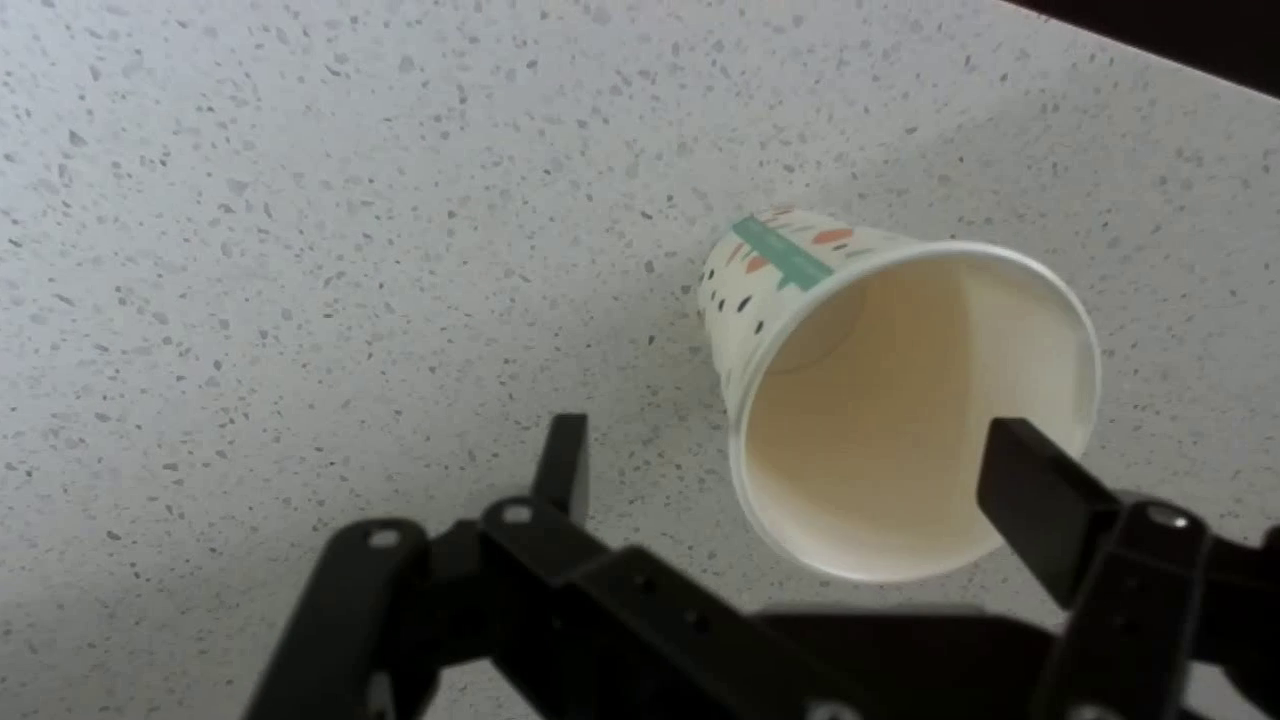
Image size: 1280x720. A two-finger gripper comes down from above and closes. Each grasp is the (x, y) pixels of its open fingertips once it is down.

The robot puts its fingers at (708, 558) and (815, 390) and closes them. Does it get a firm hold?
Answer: Yes

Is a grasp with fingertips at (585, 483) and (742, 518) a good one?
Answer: No

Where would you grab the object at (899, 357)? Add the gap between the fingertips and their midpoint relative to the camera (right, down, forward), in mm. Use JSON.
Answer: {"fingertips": [[788, 218], [1005, 423]], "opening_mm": 90, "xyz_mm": [67, -9, 190]}

